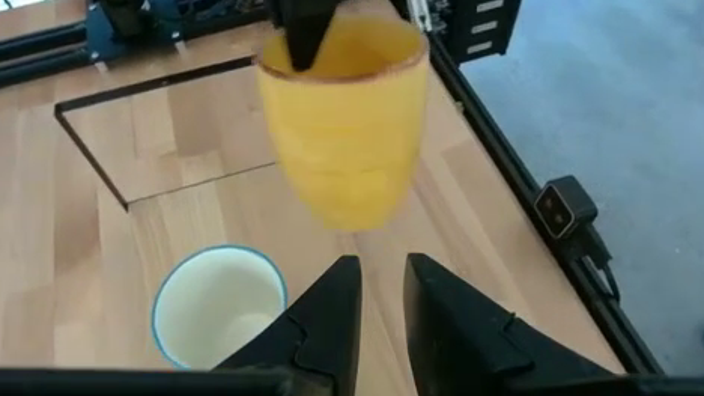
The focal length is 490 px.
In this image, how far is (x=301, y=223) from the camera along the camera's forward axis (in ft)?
1.644

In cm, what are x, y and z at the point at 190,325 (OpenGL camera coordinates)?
(-10.6, -8.4, -31.6)

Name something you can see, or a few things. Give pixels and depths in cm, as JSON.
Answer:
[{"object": "mug", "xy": [345, 125], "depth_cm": 22.6}]

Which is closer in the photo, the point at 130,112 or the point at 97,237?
the point at 97,237

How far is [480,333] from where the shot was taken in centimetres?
6.9

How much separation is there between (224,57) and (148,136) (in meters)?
0.152

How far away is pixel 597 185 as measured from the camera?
1.586m

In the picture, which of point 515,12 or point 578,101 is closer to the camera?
point 515,12

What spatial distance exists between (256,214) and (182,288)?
0.624ft

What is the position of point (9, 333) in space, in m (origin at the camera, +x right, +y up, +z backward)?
(-0.322, -0.127, -0.447)

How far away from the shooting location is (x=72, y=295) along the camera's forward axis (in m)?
0.466

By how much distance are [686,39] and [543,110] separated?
0.746 metres

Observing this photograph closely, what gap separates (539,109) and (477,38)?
1028mm

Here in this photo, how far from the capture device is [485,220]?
0.503m

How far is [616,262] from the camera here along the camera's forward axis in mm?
1436

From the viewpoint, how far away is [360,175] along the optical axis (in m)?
0.247

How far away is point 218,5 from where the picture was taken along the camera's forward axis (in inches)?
26.44

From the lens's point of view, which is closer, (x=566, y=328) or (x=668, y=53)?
(x=566, y=328)
